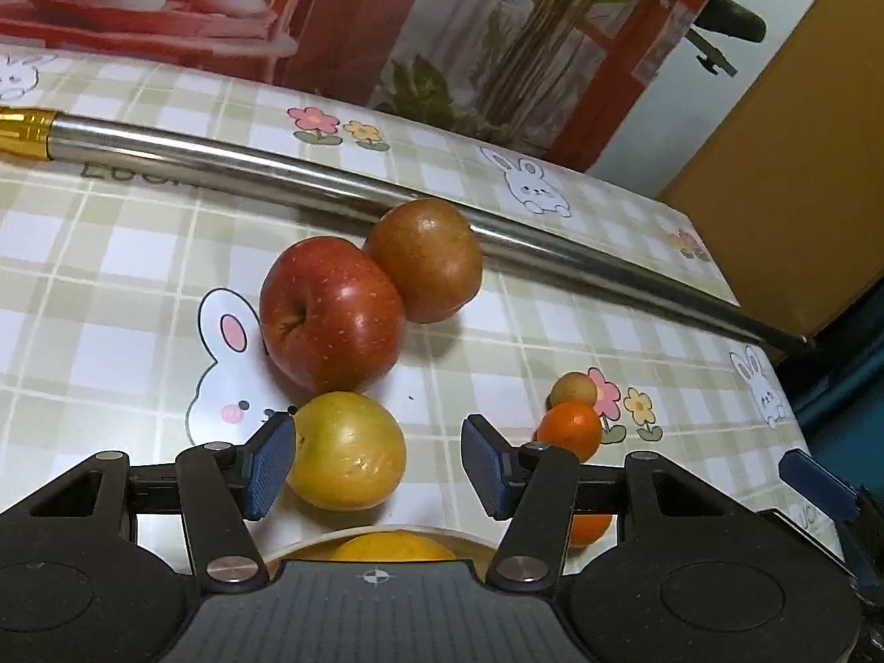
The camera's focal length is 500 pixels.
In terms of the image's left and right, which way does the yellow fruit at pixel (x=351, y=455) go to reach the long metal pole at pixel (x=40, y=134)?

left

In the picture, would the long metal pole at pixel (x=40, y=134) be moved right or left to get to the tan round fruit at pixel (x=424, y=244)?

right

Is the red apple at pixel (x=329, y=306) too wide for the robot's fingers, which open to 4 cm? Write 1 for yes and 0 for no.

1

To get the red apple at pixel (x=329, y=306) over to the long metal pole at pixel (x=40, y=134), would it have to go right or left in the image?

left

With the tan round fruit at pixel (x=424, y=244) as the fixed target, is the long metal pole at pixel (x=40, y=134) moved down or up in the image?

down

